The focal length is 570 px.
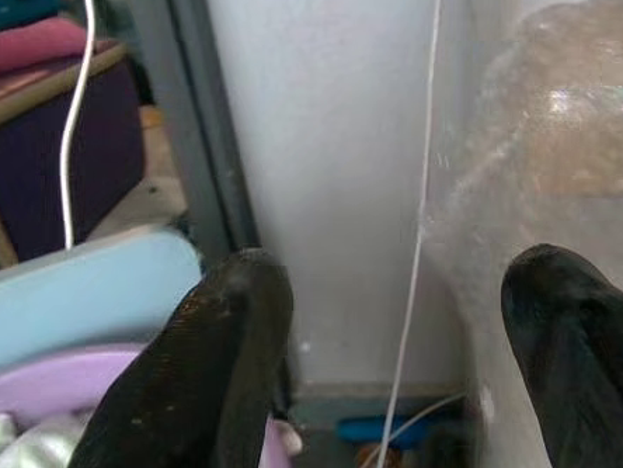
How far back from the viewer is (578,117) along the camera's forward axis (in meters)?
0.192

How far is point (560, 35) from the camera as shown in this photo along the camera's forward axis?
20.7 cm

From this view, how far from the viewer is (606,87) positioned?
0.186 metres

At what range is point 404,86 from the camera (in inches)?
29.92

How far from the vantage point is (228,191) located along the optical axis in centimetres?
83.9

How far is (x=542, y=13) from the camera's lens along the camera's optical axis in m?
0.221

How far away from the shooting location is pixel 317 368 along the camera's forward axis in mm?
1014

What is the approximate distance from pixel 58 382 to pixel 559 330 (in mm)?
466

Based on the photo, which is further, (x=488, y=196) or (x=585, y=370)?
(x=488, y=196)

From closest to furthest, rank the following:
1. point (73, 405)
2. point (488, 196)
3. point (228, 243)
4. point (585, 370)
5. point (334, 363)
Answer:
point (585, 370) < point (488, 196) < point (73, 405) < point (228, 243) < point (334, 363)

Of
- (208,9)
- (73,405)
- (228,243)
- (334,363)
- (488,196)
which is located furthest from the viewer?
(334,363)

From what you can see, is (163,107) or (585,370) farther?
(163,107)

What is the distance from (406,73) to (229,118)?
253 mm

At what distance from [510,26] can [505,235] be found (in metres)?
0.093

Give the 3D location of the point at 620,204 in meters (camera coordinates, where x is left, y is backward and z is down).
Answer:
(-0.110, -0.194, -0.011)

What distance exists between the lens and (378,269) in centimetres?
90.3

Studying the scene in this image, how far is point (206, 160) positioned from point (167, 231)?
310 mm

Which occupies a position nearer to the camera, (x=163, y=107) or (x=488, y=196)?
(x=488, y=196)

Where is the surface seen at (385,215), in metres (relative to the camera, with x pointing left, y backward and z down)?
(-0.112, -0.861, -0.028)

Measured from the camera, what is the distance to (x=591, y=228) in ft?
0.661

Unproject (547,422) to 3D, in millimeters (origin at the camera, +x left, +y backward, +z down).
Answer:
(-37, -85, 29)

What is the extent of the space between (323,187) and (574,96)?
67.0cm
